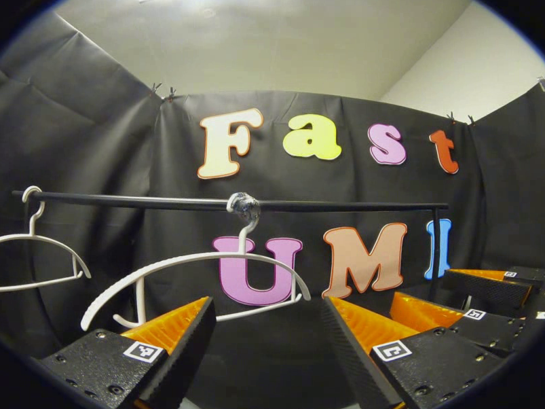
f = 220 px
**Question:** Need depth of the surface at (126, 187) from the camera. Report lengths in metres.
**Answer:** 0.670 meters.

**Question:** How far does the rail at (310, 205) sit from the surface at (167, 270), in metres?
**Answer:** 0.649 meters.

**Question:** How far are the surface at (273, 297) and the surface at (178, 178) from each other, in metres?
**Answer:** 0.610 meters.

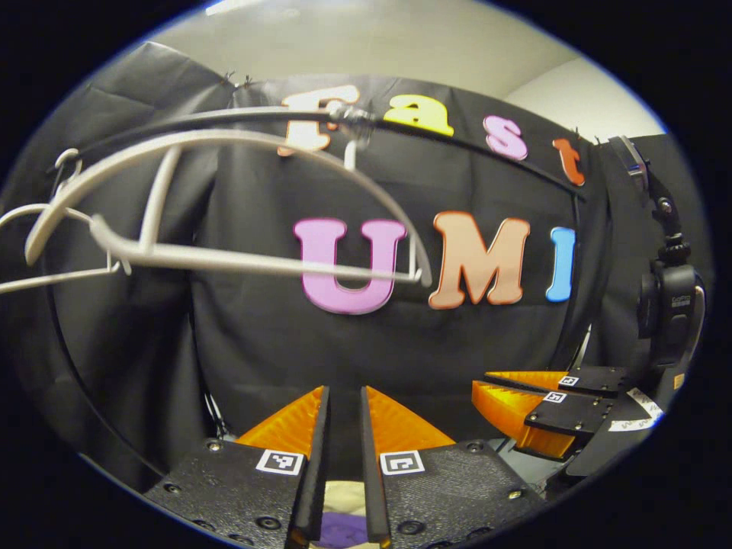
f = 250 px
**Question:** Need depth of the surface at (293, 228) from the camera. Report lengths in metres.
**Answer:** 0.653 meters.

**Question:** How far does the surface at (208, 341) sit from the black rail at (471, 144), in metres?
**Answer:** 0.846 meters.

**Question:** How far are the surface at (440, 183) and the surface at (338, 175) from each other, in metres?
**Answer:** 0.286 meters.

